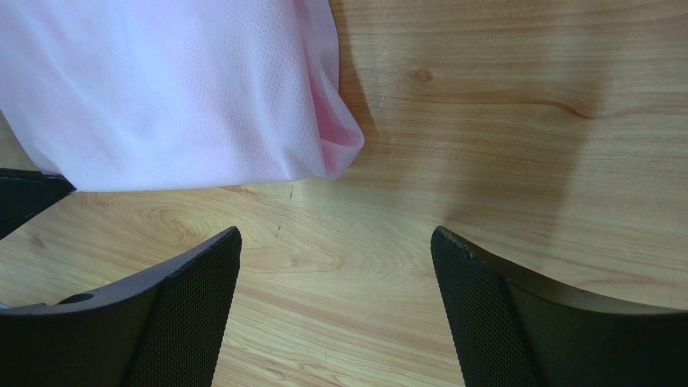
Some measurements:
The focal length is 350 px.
What depth would a depth sensor at the camera report for pixel (524, 350)? A rough figure will do. Say it as you would aloud.

Eight centimetres.

What's the depth of pixel (494, 170) in this frame? A rough figure will do. Say it as you would aloud.

Fourteen centimetres.

Estimate the camera's range to pixel (551, 217). A rough figure will do. Say it as you would aloud.

Fourteen centimetres.

Depth estimate for pixel (561, 202), please. A rough figure will do. Say it as you would aloud.

Thirteen centimetres.

depth of pixel (173, 264)
A rough figure will do. Say it as you would aloud.

Ten centimetres.

